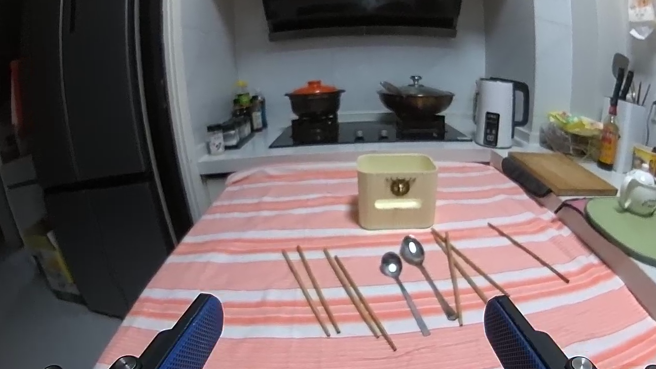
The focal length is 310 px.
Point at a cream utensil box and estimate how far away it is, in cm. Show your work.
Position in the image: (395, 185)
Edge pixels: (357, 192), (436, 191)
Size in the image = sqrt((436 - 357)^2 + (192 - 191)^2) = 79 px
Real size: about 15.8 cm
Depth = focal length * real size / size in the image = 310 * 15.8 / 79 = 62.0 cm
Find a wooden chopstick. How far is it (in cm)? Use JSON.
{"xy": [496, 228], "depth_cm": 62.4}
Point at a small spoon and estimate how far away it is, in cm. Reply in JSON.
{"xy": [392, 265], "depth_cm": 51.4}
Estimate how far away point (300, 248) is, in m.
0.598
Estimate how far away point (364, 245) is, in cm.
60.3
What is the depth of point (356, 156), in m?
1.012
